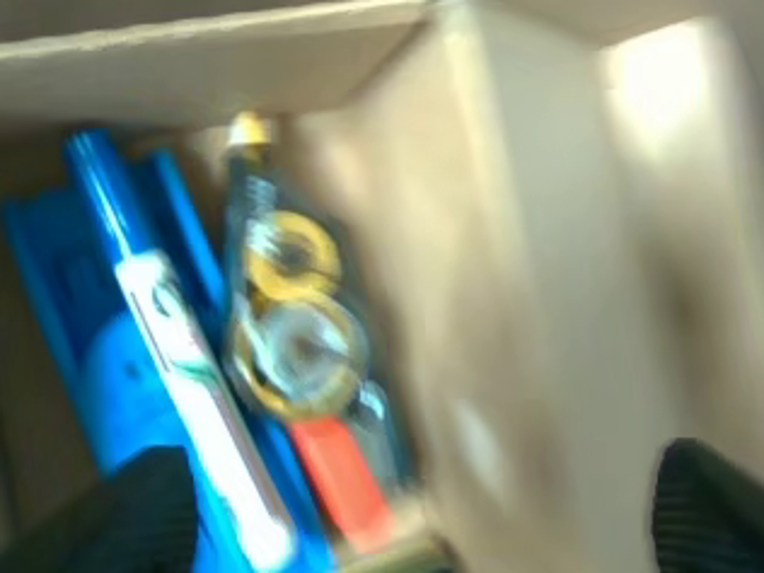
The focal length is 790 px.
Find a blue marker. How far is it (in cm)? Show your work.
Pixel: (139, 259)
Edges: (77, 134), (282, 567)
Apparent size = √((282 - 77)² + (567 - 134)²) = 479 px
True size ≈ 13.6 cm
Distance from the camera = focal length · true size / apparent size = 790 · 13.6 / 479 = 22.4 cm
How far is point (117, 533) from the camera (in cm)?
7.5
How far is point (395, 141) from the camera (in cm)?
24.6
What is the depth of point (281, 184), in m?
0.255
